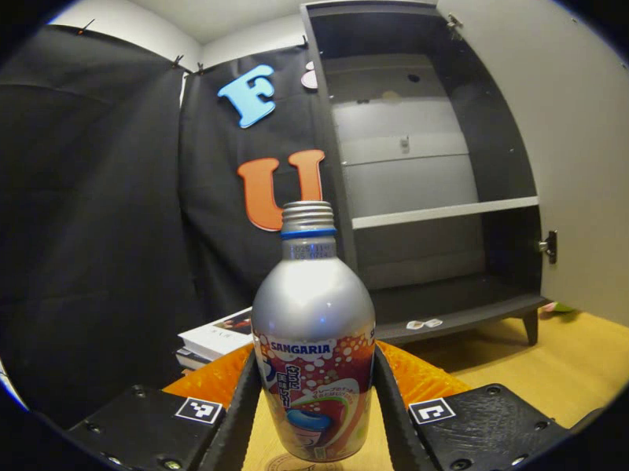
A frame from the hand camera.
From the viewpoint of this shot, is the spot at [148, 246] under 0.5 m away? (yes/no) No.
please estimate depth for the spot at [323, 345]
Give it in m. 0.096 m.
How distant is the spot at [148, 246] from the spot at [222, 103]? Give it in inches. Roughly 27.9 in in a straight line.
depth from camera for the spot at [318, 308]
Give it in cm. Approximately 10.0 cm.
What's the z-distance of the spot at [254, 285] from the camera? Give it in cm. Depth: 81.4 cm.
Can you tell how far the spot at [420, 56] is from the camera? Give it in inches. That's 21.5 in.
